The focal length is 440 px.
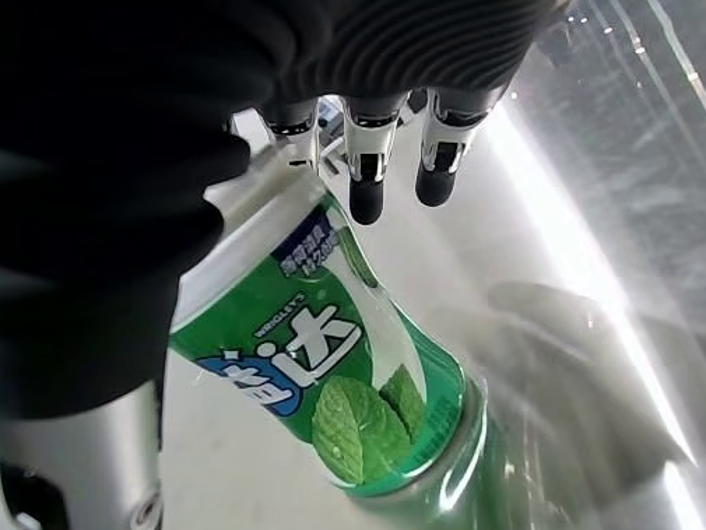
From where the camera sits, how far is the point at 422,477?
15.9cm

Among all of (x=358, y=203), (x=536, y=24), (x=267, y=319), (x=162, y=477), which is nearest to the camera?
(x=536, y=24)

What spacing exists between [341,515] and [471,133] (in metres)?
0.173

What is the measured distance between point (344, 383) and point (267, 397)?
24 mm

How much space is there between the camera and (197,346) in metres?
0.118

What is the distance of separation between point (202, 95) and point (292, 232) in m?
0.067

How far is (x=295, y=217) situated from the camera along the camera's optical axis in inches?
4.60

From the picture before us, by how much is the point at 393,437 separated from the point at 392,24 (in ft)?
0.405

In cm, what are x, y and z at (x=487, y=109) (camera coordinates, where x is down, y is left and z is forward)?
(-3.8, -3.3, 11.2)

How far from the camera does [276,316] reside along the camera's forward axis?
11.9 cm

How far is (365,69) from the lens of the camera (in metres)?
0.078

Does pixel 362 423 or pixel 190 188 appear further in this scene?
pixel 362 423

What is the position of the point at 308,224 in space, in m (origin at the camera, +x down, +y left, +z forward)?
(-0.011, 0.012, 0.119)

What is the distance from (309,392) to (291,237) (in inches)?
1.98

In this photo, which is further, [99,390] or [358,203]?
[358,203]

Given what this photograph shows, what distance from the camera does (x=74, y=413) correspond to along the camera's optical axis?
0.057 m

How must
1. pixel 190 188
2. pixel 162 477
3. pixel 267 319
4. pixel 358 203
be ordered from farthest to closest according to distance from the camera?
pixel 162 477 → pixel 358 203 → pixel 267 319 → pixel 190 188

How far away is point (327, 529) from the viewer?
200 mm

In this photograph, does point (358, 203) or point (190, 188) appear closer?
point (190, 188)

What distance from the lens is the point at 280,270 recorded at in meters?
0.116

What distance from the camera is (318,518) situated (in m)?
0.203

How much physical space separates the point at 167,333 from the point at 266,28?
43 millimetres

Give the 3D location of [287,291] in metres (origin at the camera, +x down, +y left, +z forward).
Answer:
(0.007, 0.018, 0.118)
